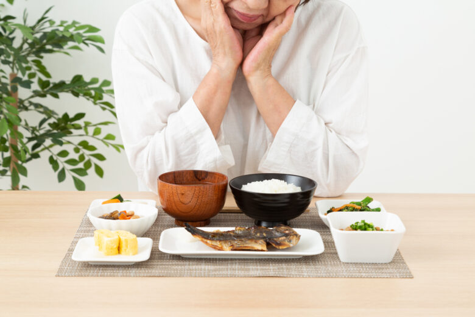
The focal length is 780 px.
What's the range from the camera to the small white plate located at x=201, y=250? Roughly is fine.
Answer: Around 1.04 meters.
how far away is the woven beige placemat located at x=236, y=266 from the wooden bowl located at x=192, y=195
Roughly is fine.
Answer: Close to 0.15 meters.
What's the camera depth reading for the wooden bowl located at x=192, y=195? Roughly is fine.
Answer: Its depth is about 1.11 meters.
